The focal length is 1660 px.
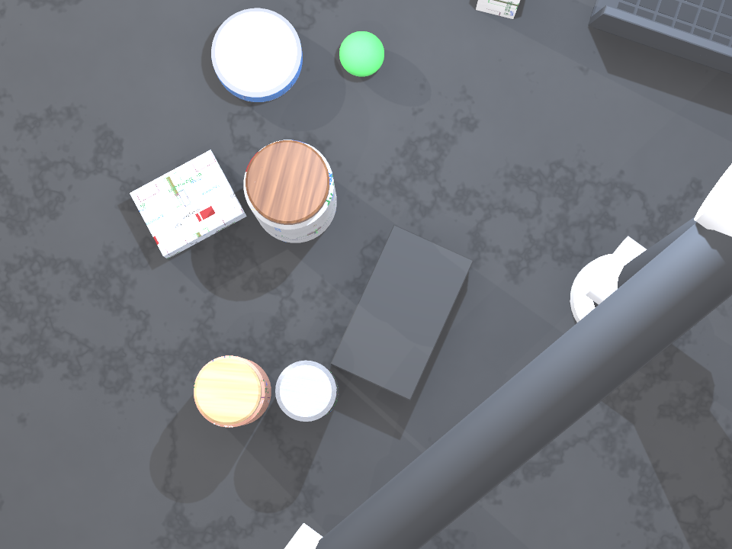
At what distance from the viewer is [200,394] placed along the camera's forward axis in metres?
1.452

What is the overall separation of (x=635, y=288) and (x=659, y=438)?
0.561 m

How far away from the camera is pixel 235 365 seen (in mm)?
1454

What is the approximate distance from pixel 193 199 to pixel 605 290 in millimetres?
403

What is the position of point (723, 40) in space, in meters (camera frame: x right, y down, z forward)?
(0.339, -0.222, 1.578)

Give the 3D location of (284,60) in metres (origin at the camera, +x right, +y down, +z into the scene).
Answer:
(-0.076, -0.200, 1.556)

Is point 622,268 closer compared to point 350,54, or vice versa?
point 622,268

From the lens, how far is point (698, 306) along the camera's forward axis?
1.018 m

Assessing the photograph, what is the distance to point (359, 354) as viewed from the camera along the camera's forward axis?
1505 mm

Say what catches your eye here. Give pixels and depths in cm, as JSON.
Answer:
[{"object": "box", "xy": [187, 204], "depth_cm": 154.9}, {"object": "ball", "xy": [361, 53], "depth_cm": 154.9}]

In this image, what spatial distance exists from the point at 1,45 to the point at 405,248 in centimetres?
44.0

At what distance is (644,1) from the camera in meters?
1.581

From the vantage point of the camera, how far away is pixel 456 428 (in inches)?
43.29

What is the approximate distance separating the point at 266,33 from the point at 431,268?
0.895 feet

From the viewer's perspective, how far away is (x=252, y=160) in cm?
143.1

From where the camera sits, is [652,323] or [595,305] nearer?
[652,323]

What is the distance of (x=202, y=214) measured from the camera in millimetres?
1549

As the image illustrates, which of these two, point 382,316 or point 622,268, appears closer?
point 622,268
